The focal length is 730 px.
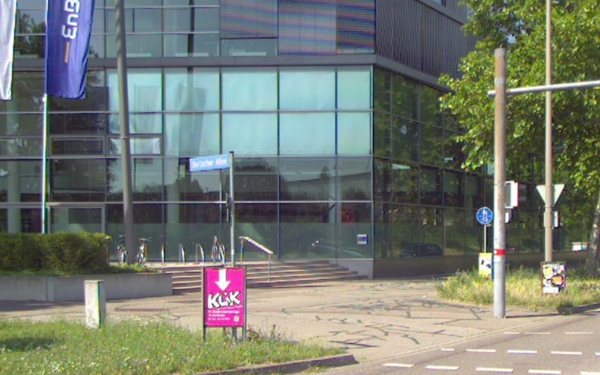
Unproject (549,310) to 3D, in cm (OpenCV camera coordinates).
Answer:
(629, 299, 1830)

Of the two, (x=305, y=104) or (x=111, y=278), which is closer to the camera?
(x=111, y=278)

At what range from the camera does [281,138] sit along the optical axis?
33.4 m

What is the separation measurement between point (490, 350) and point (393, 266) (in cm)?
2281

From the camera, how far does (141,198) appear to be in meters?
33.0

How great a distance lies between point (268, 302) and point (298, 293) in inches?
131

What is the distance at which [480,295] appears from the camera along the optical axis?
20762 millimetres

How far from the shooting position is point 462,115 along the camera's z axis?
84.3ft

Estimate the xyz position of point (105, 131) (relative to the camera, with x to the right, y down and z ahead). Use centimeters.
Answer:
(-878, -238, 3328)

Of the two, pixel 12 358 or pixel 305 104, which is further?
pixel 305 104

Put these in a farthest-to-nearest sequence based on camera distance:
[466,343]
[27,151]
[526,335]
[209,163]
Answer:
[27,151] > [526,335] > [466,343] > [209,163]

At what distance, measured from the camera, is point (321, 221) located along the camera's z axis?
3271 centimetres

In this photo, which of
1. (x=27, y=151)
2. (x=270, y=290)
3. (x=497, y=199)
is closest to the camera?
(x=497, y=199)

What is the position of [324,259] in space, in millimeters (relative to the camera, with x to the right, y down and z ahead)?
(1071, 3039, 31915)

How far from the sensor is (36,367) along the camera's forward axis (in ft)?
28.9

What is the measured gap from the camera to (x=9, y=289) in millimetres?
19581

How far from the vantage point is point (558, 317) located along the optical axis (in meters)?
16.7

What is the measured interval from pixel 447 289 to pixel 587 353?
11.3 metres

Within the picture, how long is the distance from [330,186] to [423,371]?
23.3m

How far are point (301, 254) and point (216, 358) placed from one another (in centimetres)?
2297

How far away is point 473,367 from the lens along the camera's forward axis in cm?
994

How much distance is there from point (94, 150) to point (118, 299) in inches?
631

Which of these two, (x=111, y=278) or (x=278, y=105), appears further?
(x=278, y=105)
